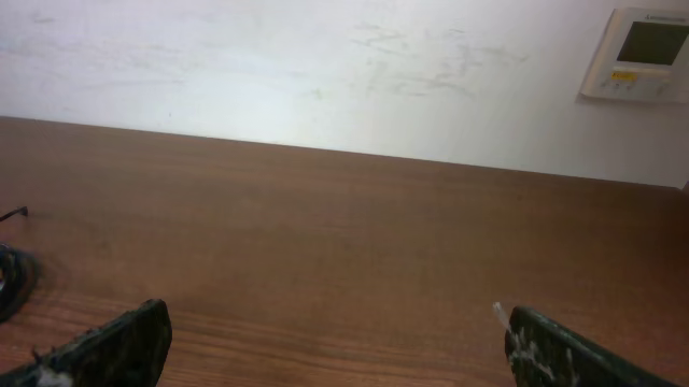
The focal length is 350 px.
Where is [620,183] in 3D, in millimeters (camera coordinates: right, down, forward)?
(499, -16, 618)

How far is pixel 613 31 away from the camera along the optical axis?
50.9cm

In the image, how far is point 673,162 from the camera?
60.5cm

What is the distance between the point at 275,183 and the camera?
0.511 metres

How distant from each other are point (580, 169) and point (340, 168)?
1.422 feet

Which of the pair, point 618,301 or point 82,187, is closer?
point 618,301

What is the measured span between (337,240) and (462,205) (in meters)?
0.204

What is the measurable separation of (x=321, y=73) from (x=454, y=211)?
1.000ft

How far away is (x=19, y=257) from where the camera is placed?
33.0 cm

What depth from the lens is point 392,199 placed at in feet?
1.632

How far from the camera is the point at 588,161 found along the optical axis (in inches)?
24.17

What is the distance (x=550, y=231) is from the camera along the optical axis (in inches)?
18.09

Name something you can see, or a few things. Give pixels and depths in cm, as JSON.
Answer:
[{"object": "white wall panel", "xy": [603, 81], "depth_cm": 54.3}]

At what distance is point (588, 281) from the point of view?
0.379 metres

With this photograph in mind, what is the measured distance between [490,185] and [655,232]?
22.2 centimetres

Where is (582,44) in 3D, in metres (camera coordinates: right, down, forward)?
(0.367, -0.225, 0.525)

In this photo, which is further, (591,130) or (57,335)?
(591,130)

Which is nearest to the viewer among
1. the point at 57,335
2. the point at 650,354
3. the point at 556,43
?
the point at 57,335
